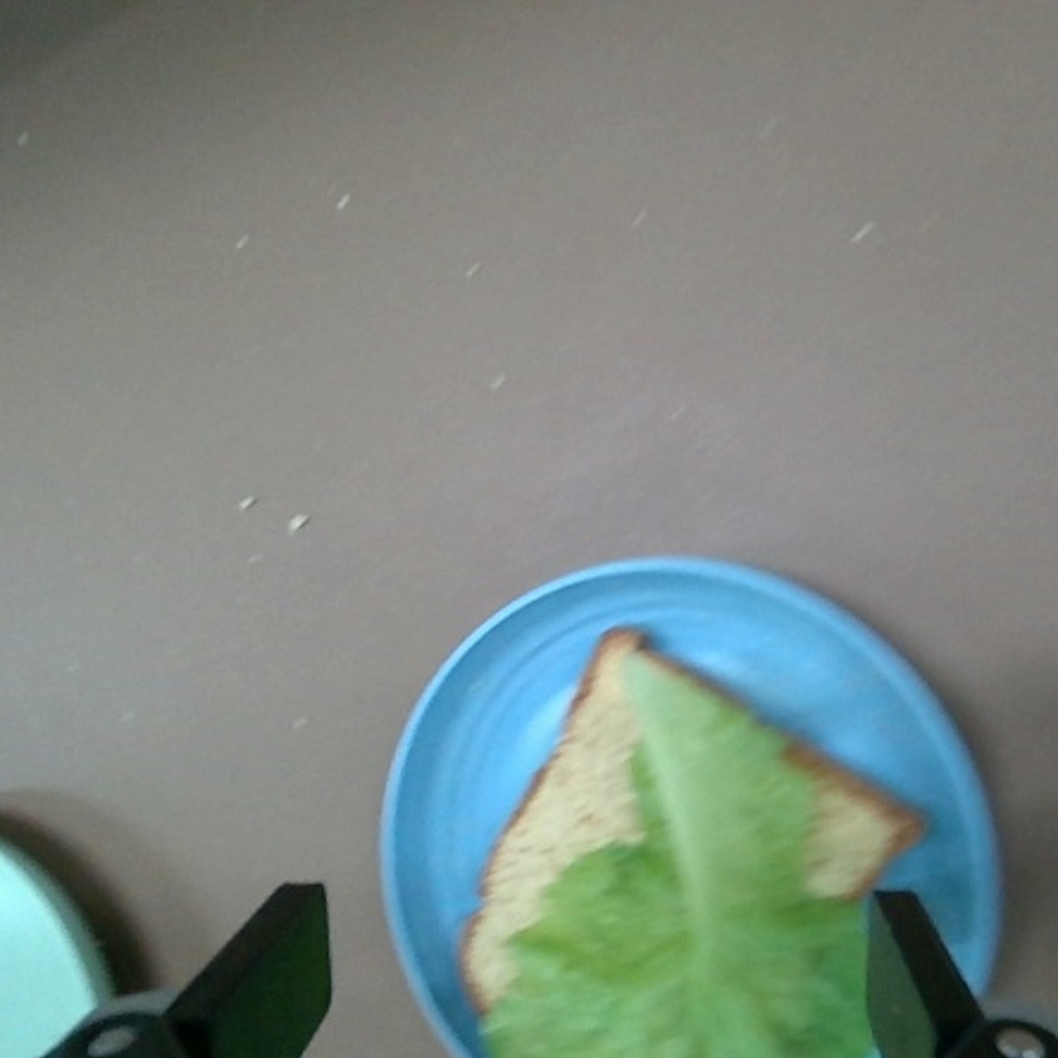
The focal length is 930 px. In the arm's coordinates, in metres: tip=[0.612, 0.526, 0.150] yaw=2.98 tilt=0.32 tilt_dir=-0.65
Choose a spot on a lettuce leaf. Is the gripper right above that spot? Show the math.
Lettuce leaf: at (687, 954)
Spot straight below the gripper: (727, 798)
Error right in the picture ≈ -0.015 m
Error up in the picture ≈ -0.047 m
Picture right, in the arm's axes = (cos(yaw), sin(yaw)) = (cos(2.98), sin(2.98)) = (-0.987, 0.161)
Picture up, in the arm's axes = (-sin(yaw), cos(yaw)) = (-0.161, -0.987)
Move = error right × picture right + error up × picture up = -0.015 × (-0.987, 0.161) + (-0.047) × (-0.161, -0.987) = (0.022, 0.044) m
Target = tip + move = (0.612, 0.526) + (0.022, 0.044) = (0.634, 0.570) m
Length of the move = √(0.022² + 0.044²) = 0.049 m
Lined up (within 0.02 m)? 0.049 ≥ 0.02, so no
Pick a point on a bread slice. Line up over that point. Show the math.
Bread slice: at (568, 823)
Spot straight below the gripper: (727, 798)
Error right in the picture ≈ -0.058 m
Error up in the picture ≈ -0.016 m
Picture right, in the arm's axes = (cos(yaw), sin(yaw)) = (cos(2.98), sin(2.98)) = (-0.987, 0.161)
Picture up, in the arm's axes = (-sin(yaw), cos(yaw)) = (-0.161, -0.987)
Move = error right × picture right + error up × picture up = -0.058 × (-0.987, 0.161) + (-0.016) × (-0.161, -0.987) = (0.060, 0.006) m
Target = tip + move = (0.612, 0.526) + (0.060, 0.006) = (0.672, 0.532) m
Length of the move = √(0.060² + 0.006²) = 0.060 m
Lined up before moving (within 0.02 m)? 0.060 ≥ 0.02, so no
